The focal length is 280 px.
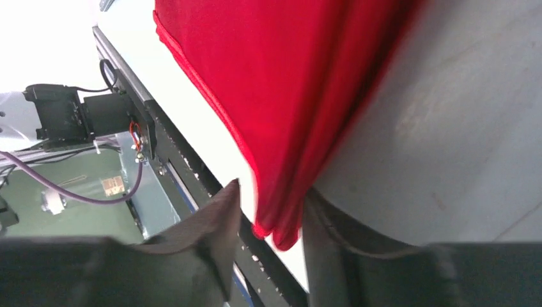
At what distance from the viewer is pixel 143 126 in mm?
396

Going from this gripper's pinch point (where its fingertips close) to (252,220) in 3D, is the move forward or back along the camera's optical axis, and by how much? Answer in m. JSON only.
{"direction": "forward", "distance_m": 0.069}

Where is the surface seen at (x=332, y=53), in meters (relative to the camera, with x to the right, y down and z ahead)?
(0.023, -0.039, 0.106)

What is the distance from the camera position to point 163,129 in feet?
1.14

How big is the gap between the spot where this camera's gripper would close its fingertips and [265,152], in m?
0.02

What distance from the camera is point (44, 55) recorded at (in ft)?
1.93

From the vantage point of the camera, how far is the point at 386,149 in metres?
0.11

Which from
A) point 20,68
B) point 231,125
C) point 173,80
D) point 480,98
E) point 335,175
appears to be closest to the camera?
point 480,98

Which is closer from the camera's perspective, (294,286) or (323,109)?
(323,109)

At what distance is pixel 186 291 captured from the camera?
2.25 inches

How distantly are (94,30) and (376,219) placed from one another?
0.72 metres

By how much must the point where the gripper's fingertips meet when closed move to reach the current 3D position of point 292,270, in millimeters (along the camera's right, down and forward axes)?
(15, 63, 38)

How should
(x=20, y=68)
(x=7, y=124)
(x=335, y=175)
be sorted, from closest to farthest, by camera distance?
(x=335, y=175)
(x=7, y=124)
(x=20, y=68)

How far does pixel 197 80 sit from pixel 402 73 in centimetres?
15.6

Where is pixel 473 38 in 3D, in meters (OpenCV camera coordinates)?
(0.055, -0.032, 0.075)

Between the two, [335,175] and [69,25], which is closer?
[335,175]

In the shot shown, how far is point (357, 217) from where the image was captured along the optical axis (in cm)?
12.7

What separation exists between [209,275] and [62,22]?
0.73 m

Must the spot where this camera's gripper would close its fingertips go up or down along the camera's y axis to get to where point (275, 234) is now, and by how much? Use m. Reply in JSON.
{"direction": "down", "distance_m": 0.028}

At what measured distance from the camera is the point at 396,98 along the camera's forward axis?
97mm

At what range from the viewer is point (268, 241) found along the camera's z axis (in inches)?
8.09

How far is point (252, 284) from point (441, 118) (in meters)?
0.22

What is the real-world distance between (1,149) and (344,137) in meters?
0.40

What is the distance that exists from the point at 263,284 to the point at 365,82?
0.615 feet

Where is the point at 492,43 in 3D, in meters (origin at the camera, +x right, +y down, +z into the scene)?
(0.058, -0.029, 0.072)

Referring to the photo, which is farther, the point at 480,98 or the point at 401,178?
the point at 401,178

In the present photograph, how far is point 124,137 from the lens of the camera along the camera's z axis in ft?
2.09
